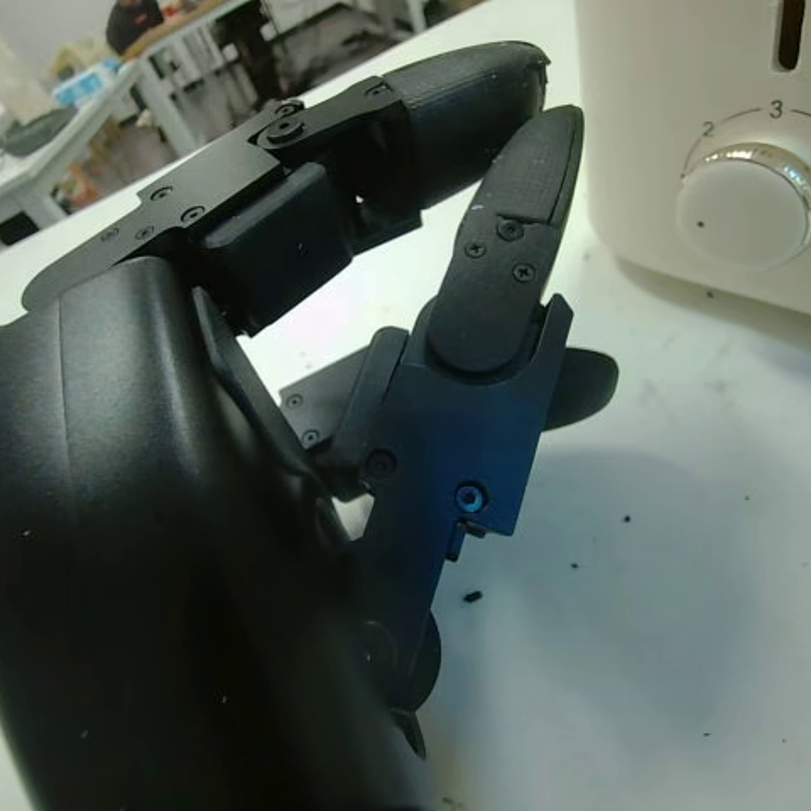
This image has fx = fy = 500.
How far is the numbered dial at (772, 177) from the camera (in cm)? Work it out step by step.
Physical span ≈ 3.3 cm
Endpoints: (767, 106), (779, 264)
Apparent span = √((779 − 767)² + (264 − 106)²) = 158 px
Depth = focal length × physical span / apparent span = 500 × 3.3 / 158 = 10.4 cm
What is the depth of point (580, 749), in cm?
9.4
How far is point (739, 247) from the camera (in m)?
0.112
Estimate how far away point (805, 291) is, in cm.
11.8
